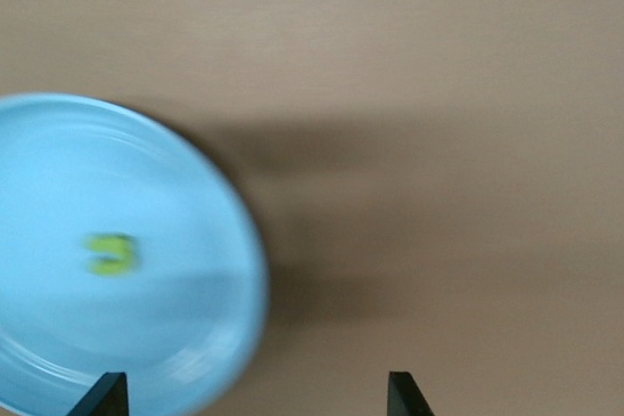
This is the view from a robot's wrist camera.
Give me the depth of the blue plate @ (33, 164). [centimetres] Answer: 23.9 centimetres
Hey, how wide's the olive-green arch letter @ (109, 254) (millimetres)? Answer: 24 millimetres
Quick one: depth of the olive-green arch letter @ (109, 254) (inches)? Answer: 9.9 inches
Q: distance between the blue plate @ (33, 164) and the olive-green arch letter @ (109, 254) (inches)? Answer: 2.5 inches
